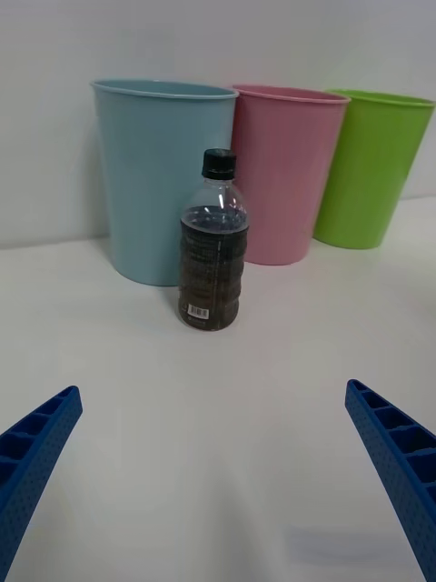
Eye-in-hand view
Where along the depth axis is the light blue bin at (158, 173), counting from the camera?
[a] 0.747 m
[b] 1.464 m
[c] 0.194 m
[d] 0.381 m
d
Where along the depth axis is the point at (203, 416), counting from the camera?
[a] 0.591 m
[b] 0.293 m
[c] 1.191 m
b
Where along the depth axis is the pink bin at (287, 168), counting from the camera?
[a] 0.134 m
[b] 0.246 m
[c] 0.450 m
c
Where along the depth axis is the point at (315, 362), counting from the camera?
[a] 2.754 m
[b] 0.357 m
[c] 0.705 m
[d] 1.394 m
b
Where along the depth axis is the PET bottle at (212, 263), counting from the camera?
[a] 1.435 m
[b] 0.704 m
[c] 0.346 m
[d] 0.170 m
c
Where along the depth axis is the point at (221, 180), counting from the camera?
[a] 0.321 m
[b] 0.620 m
a
